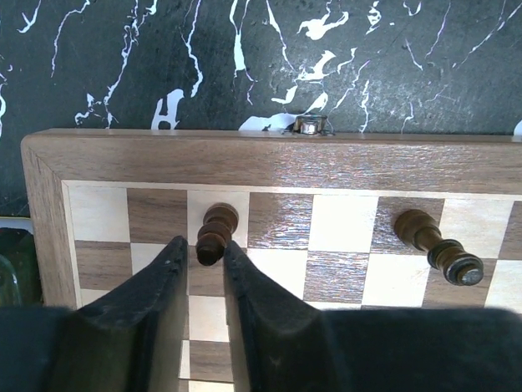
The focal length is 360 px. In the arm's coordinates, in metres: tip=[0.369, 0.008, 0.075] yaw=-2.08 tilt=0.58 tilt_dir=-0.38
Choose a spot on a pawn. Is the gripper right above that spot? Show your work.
Pawn: at (460, 267)
Where the gripper would land: (204, 247)
Offset right in the picture ≈ 0.096 m
Offset up in the picture ≈ 0.000 m
Picture right, in the arm's axes = (cos(yaw), sin(yaw)) = (cos(-2.08), sin(-2.08)) = (-0.487, -0.873)
Picture up, in the arm's axes = (-sin(yaw), cos(yaw)) = (0.873, -0.487)
Move = offset right × picture right + offset up × picture up = 0.096 × (-0.487, -0.873) + 0.000 × (0.873, -0.487) = (-0.047, -0.084) m
New position = tip + move = (0.369, 0.008) + (-0.047, -0.084) = (0.322, -0.076) m
Length of the move = √((-0.047)² + (-0.084)²) = 0.096 m
Lined up (within 0.02 m)? 0.096 ≥ 0.02, so no
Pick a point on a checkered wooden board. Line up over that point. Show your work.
Checkered wooden board: at (316, 237)
Where the gripper would land: (204, 247)
Offset right in the picture ≈ 0.053 m
Offset up in the picture ≈ -0.008 m, ignoring height (the point only appears above the landing spot because of the viewpoint)
Picture right, in the arm's axes = (cos(yaw), sin(yaw)) = (cos(-2.08), sin(-2.08)) = (-0.487, -0.873)
Picture up, in the arm's axes = (-sin(yaw), cos(yaw)) = (0.873, -0.487)
Move = offset right × picture right + offset up × picture up = 0.053 × (-0.487, -0.873) + (-0.008) × (0.873, -0.487) = (-0.033, -0.042) m
New position = tip + move = (0.369, 0.008) + (-0.033, -0.042) = (0.336, -0.034) m
Length of the move = √((-0.033)² + (-0.042)²) = 0.053 m
Lined up to begin with (within 0.02 m)? 0.053 ≥ 0.02, so no
